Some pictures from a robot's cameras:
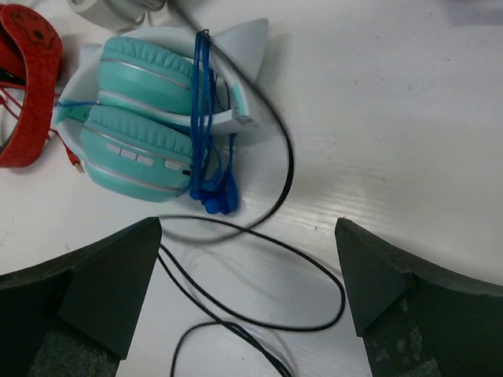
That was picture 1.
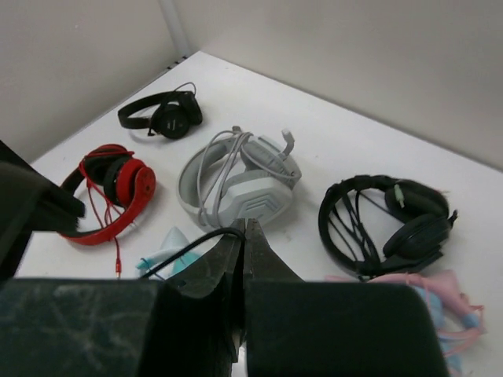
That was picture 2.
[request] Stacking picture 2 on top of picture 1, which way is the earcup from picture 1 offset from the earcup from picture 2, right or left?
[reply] Left
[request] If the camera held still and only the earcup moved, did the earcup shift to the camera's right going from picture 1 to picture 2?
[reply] Yes
